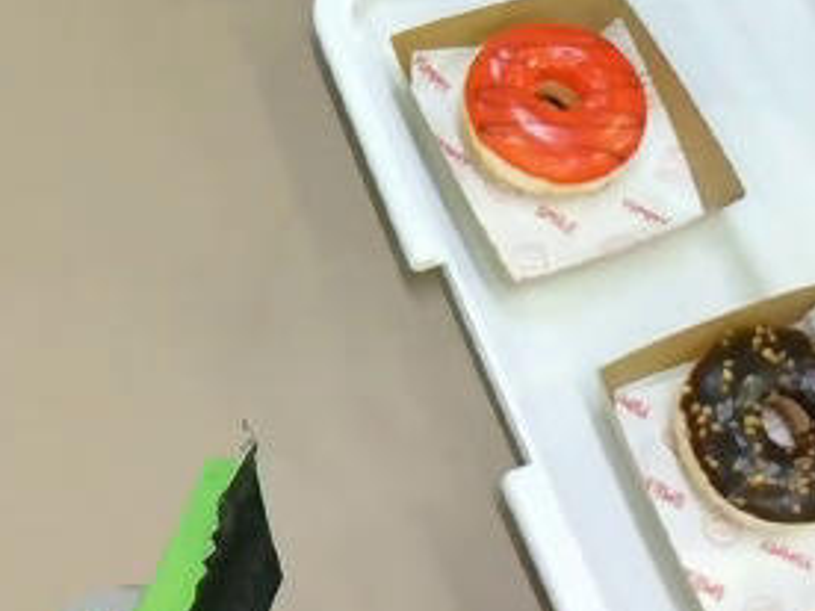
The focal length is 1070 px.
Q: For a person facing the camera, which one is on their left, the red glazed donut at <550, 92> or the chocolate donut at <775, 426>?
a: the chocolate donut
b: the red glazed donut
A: a
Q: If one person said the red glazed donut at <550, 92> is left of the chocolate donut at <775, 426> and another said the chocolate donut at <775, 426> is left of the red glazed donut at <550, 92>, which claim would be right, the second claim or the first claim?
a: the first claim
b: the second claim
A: a
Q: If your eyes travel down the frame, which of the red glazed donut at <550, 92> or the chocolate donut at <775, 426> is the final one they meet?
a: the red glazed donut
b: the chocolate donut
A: b
